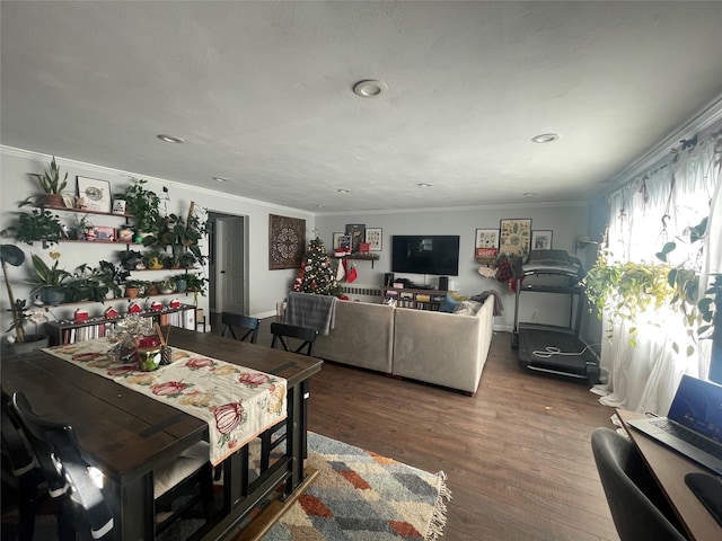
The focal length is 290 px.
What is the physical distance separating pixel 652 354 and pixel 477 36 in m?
2.83

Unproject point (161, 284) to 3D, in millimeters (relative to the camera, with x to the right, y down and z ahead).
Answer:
(-2763, 196, 4047)

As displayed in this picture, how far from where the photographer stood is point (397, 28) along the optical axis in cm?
122

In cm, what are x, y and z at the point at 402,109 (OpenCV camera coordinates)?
(27, -105, 191)

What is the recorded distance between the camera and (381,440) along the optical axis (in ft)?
7.45

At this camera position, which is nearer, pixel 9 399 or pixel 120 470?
pixel 120 470

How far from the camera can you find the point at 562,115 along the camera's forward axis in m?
1.93

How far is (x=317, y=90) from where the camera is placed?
1.71 meters

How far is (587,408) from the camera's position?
2787 millimetres

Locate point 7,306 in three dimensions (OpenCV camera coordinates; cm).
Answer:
(-353, 35, 291)

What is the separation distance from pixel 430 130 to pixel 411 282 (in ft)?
14.3

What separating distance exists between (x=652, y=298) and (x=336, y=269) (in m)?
5.52

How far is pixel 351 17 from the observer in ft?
3.82

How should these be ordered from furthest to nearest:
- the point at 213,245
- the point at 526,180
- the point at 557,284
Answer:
the point at 213,245
the point at 557,284
the point at 526,180

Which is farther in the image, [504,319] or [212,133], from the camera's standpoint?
[504,319]

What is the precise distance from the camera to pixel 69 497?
1071mm

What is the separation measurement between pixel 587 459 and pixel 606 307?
1281 millimetres

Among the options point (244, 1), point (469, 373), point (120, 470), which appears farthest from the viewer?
point (469, 373)

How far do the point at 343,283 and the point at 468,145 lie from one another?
4979mm

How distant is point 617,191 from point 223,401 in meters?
4.61

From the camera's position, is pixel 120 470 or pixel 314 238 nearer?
pixel 120 470

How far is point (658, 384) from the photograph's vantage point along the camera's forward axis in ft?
7.59

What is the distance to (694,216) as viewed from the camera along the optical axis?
6.58 feet
